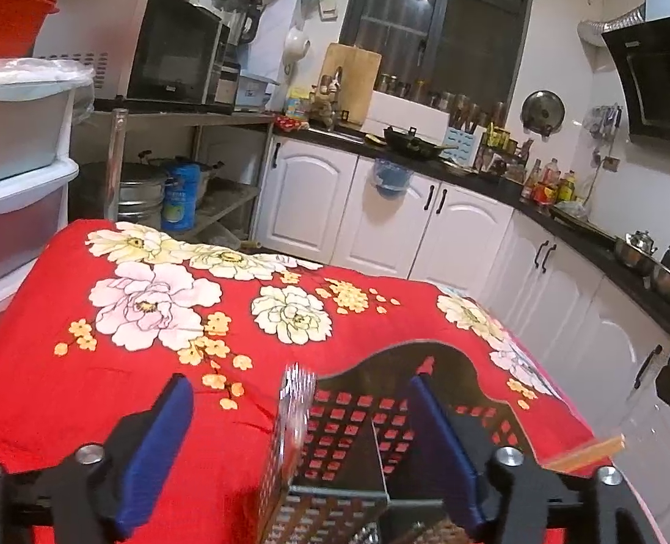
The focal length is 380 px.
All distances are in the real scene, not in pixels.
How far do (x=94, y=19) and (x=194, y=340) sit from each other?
70.0 centimetres

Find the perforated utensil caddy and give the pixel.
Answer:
(336,485)

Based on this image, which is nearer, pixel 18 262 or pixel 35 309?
pixel 35 309

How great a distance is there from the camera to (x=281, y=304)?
494 millimetres

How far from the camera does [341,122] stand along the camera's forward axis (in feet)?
6.989

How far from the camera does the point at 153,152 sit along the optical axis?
1343mm

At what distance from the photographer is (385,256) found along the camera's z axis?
1897 mm

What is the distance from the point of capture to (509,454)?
2.82 inches

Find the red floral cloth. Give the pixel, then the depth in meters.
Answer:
[67, 388], 0.273 meters

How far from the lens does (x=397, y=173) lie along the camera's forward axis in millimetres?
1679

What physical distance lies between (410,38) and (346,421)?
2510 millimetres

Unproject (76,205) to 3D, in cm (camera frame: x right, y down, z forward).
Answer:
(-57.4, -15.8, 69.1)

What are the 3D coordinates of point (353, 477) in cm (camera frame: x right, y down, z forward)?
(1.6, 13.9, 23.0)

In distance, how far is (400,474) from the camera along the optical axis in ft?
0.853

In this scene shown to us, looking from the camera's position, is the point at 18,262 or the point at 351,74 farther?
the point at 351,74

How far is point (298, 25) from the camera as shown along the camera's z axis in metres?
1.840

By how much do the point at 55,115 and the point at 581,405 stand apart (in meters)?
1.445

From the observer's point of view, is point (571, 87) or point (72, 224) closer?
point (72, 224)

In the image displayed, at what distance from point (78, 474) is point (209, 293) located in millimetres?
415

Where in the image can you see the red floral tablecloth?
(128, 400)
